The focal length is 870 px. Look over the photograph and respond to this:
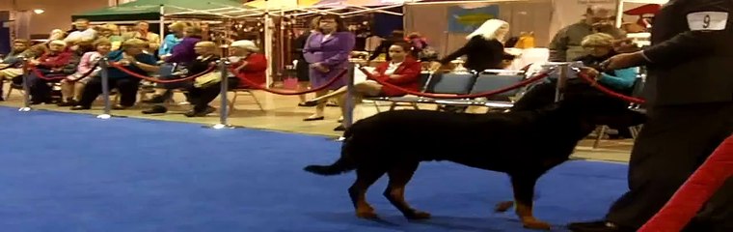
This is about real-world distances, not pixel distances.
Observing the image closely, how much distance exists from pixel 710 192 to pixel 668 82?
1.37m

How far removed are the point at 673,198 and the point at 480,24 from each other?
10284 mm

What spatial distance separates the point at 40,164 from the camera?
20.9ft

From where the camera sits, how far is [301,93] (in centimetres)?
875

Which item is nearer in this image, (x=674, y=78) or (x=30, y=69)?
(x=674, y=78)

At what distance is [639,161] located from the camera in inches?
146

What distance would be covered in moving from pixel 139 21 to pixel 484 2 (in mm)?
6730

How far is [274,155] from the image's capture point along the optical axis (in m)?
6.98

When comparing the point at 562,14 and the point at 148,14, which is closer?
the point at 562,14

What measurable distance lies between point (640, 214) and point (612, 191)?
70.6 inches

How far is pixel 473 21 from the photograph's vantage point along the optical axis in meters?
12.6

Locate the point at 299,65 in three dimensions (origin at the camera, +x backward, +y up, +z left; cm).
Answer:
(-1334, 77, 103)

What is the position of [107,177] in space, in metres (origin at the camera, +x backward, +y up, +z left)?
(-5.77, -0.41, 1.71)

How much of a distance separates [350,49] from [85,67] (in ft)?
13.3

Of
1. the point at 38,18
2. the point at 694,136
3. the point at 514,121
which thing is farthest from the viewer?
the point at 38,18

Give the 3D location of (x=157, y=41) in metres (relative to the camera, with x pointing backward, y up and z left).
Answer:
(-14.62, 1.25, 3.50)

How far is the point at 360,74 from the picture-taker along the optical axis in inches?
360

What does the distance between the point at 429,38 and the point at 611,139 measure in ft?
17.6

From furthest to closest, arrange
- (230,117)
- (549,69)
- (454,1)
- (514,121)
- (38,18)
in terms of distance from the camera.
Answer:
(38,18) > (454,1) > (230,117) > (549,69) > (514,121)

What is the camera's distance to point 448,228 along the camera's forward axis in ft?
14.1

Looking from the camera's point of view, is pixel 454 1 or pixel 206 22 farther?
pixel 206 22

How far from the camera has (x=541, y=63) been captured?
9711 mm

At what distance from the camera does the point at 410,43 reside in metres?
10.4
